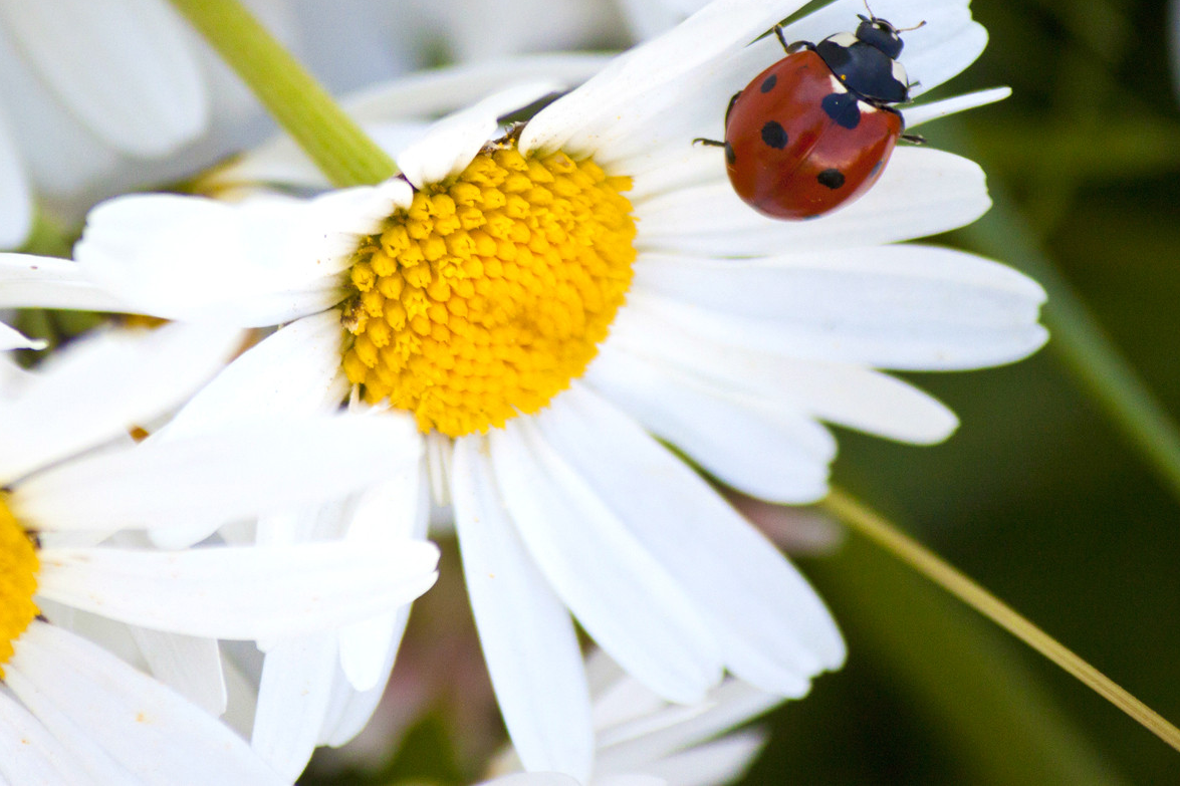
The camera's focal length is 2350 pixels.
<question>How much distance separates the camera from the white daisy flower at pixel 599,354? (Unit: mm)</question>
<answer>95 mm</answer>
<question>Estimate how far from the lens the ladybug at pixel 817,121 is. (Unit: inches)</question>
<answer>3.3 in</answer>
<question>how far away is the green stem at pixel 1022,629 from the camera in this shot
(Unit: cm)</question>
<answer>8.6 cm</answer>
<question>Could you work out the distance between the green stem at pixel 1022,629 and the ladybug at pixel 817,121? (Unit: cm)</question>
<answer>2.0 cm</answer>
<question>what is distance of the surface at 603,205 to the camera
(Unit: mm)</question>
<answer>90 mm</answer>
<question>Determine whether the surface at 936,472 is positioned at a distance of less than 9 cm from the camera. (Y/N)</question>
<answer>N</answer>
